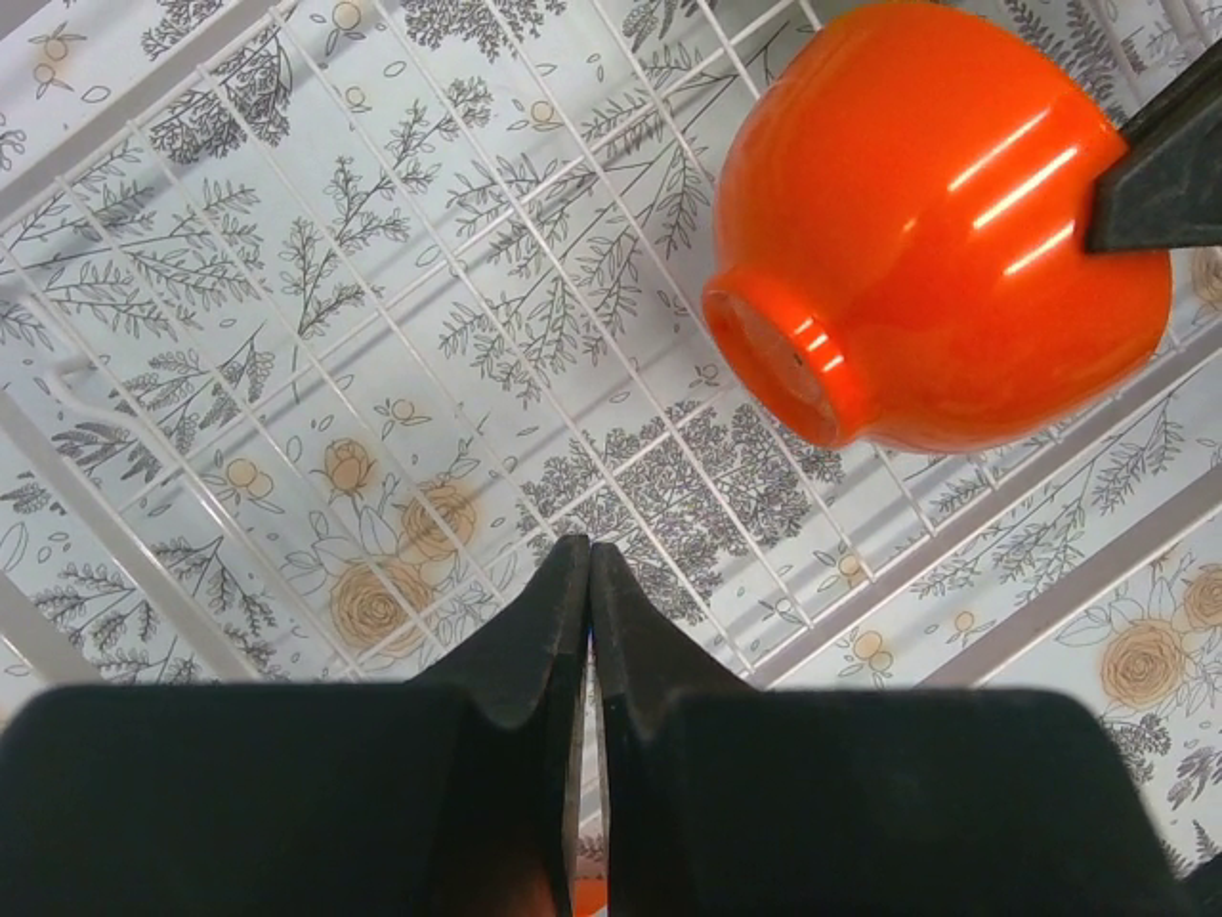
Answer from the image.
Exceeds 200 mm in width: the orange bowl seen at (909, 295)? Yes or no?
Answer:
no
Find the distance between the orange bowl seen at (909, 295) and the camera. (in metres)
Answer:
Roughly 0.144 m from the viewpoint.
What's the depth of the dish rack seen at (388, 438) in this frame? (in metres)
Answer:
About 0.278 m.
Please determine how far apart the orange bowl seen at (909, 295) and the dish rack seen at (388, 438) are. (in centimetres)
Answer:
19.3 cm
